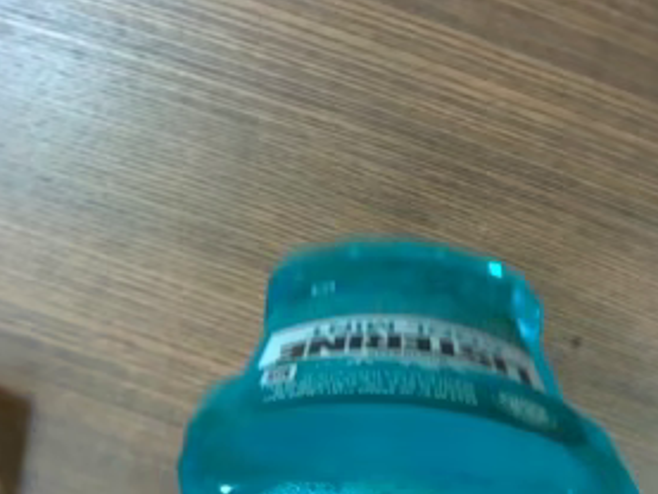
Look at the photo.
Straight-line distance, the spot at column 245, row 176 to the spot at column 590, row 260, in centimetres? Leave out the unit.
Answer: 12.6
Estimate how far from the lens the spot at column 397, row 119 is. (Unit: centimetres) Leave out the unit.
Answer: 27.2
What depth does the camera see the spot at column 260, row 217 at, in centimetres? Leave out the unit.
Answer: 28.2
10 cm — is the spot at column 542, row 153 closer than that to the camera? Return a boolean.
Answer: false
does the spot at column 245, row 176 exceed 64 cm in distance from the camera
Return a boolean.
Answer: false
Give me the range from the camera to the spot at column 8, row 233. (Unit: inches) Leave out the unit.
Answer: 11.6
